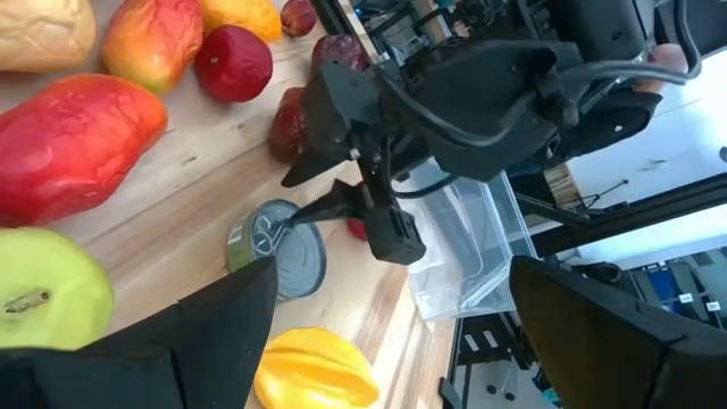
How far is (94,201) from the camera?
0.625 feet

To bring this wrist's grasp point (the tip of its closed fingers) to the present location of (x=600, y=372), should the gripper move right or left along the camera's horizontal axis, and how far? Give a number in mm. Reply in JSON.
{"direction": "right", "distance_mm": 37}

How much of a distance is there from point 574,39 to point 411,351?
382 millimetres

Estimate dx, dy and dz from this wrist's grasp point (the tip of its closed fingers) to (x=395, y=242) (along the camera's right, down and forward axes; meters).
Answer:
(0.009, 0.003, 0.127)

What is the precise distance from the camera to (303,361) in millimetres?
251

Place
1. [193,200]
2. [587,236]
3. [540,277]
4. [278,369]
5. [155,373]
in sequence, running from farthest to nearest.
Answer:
[587,236]
[193,200]
[278,369]
[540,277]
[155,373]

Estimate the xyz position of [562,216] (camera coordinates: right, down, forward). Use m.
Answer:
(0.331, 0.013, 0.616)

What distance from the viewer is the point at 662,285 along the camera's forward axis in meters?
3.547

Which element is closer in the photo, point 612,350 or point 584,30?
point 612,350

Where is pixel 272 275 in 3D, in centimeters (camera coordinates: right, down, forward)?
(-2.5, 1.8, 10.0)

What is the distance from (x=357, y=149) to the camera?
0.763ft

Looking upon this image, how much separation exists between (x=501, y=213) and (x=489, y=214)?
0.564 feet

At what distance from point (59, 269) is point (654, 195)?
0.696 meters

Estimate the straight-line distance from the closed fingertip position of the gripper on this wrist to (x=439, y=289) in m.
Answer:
0.417

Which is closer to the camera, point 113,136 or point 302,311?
point 113,136

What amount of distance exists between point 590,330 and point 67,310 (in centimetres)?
17.8

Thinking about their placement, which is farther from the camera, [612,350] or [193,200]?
[193,200]

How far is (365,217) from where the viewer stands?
0.837ft

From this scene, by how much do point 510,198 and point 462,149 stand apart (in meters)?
0.456

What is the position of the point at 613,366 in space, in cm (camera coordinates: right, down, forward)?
(4.7, 3.0, 6.9)

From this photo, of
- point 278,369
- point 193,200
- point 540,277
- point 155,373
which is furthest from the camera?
point 193,200

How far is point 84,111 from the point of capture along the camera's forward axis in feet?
0.622

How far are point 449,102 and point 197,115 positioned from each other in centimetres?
23.4

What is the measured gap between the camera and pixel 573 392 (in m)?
0.081

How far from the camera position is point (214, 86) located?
1.050ft

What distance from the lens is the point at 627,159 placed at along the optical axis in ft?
11.541

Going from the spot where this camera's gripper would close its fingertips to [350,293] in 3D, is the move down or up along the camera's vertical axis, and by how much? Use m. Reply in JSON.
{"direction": "down", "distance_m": 0.075}
